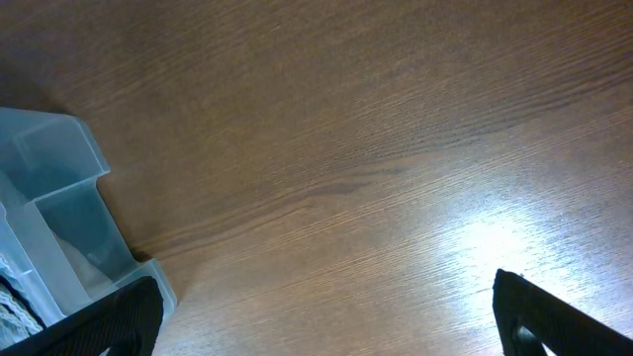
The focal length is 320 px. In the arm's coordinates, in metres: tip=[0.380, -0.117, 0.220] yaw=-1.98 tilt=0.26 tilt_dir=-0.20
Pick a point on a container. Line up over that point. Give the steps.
Container: at (86, 272)
Where the gripper would land: (327, 172)
Offset right in the picture ≈ -0.207 m
Offset up in the picture ≈ -0.080 m
Picture right, in the arm's axes = (cos(yaw), sin(yaw)) = (cos(-1.98), sin(-1.98)) = (-0.398, -0.917)
Picture up, in the arm's axes = (-sin(yaw), cos(yaw)) = (0.917, -0.398)
Move = offset right × picture right + offset up × picture up = -0.207 × (-0.398, -0.917) + (-0.080) × (0.917, -0.398) = (0.009, 0.222) m
Target = tip + move = (0.380, -0.117) + (0.009, 0.222) = (0.389, 0.105) m
Length of the move = √(0.009² + 0.222²) = 0.222 m
Lined up to begin with (within 0.02 m)? 0.222 ≥ 0.02, so no
